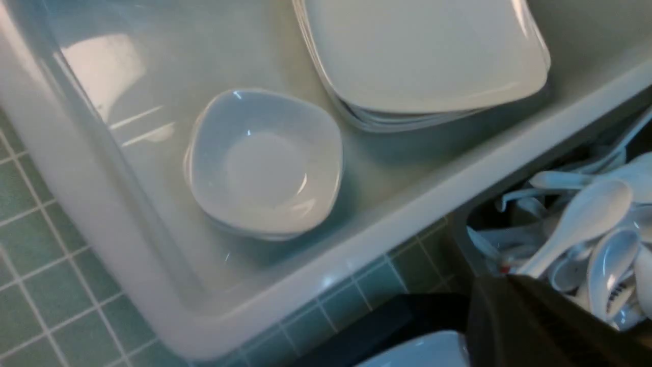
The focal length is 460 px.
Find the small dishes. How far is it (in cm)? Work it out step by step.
Location: (265, 162)
Endpoints: (188, 148), (341, 183)
Size in pixels = √((341 − 188)² + (183 − 148)²) = 157 px
Physical size ≈ 13.1 cm
Depth = focal length × physical size / size in pixels = 460 × 13.1 / 157 = 38.4 cm
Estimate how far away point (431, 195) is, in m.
0.304
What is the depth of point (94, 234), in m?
0.262
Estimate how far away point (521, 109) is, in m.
0.513
